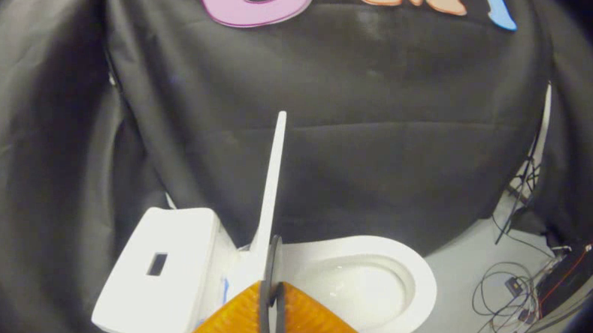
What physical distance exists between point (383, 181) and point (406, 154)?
0.117 meters

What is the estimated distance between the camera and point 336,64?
0.546 meters

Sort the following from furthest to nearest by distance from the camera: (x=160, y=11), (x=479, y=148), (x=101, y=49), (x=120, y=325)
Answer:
(x=479, y=148)
(x=160, y=11)
(x=101, y=49)
(x=120, y=325)

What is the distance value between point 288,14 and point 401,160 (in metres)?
0.555

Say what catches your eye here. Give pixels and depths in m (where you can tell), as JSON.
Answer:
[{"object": "toilet lid", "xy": [273, 180]}, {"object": "black cloth wall", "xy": [376, 128], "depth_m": 0.629}, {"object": "pale floor", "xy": [465, 278]}]

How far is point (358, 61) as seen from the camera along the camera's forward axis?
1.770ft

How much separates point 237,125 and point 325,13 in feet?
1.365

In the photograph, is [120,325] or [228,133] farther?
[228,133]

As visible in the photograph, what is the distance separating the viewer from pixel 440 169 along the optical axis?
2.251 ft

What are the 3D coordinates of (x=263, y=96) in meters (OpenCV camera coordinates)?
(-0.081, -0.206, 0.591)

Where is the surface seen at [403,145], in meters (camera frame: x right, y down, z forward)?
(0.312, -0.071, 0.652)

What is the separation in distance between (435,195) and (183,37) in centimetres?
95.4

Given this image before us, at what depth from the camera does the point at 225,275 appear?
467 millimetres

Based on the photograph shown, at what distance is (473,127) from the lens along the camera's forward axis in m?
0.608

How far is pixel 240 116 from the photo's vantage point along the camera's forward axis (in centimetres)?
61.5

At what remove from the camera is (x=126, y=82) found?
452 mm

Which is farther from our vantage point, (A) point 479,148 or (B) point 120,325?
(A) point 479,148

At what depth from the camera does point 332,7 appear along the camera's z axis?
0.459 metres
